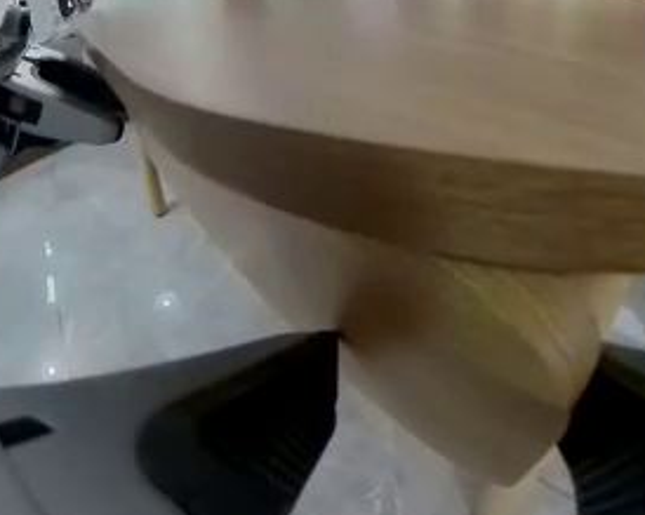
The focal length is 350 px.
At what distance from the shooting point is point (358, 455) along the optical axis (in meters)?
0.435

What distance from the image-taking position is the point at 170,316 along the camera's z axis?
652 millimetres

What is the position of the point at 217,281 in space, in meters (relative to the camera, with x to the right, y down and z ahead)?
(-0.187, 0.044, 0.688)

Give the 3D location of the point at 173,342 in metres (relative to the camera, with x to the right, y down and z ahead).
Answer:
(-0.241, 0.138, 0.612)

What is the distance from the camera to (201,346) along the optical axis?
1.953 ft

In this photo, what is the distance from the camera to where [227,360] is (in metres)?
0.080

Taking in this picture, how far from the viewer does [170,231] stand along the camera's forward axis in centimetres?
82.0

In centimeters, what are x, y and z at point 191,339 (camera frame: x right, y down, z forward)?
(-20.8, 13.2, 60.9)

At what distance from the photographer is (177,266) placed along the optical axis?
2.417 ft

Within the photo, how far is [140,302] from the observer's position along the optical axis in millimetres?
687

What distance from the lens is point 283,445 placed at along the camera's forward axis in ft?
0.284

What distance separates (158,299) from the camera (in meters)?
0.684
